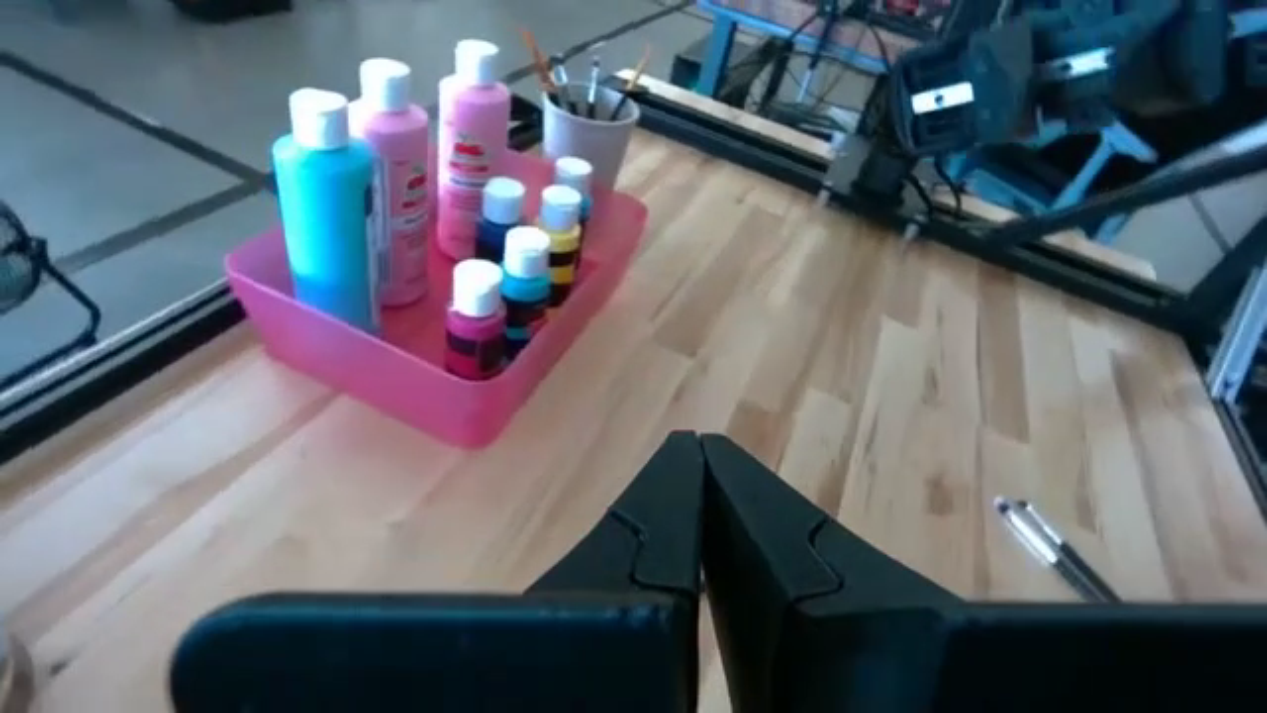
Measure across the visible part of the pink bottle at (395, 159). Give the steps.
Physical size ~ 16.2 cm
Edge pixels: (378, 60), (420, 298)
Apparent size = sqrt((420 - 378)**2 + (298 - 60)**2) = 242 px
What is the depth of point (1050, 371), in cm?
59.1
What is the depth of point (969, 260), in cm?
73.1
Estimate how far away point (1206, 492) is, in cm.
50.8
